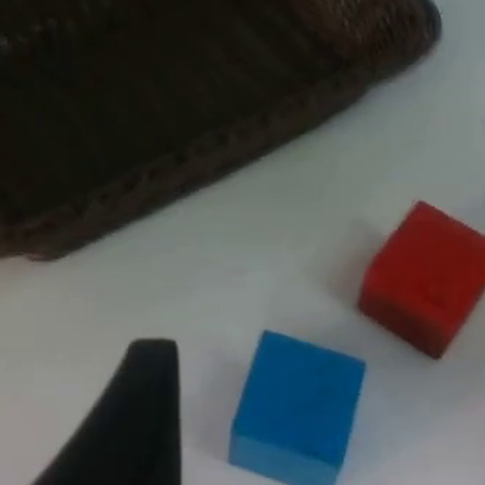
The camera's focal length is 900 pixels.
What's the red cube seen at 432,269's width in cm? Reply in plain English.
4.9cm
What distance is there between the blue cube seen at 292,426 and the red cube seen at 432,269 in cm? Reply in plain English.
10.4cm or so.
